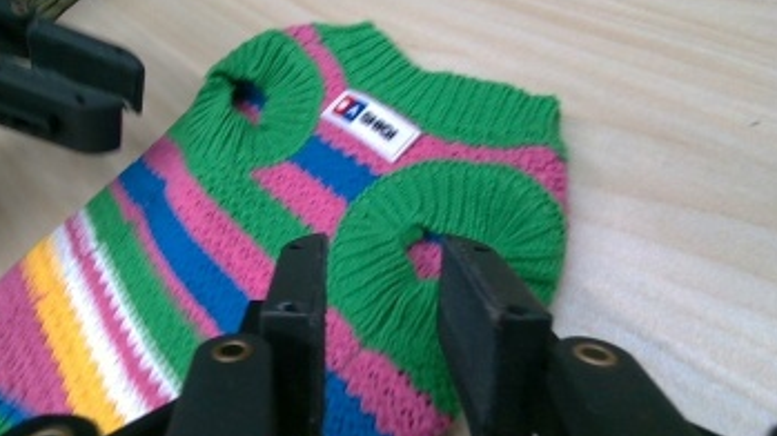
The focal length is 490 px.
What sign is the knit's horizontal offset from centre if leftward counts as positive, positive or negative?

positive

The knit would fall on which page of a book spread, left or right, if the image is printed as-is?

left

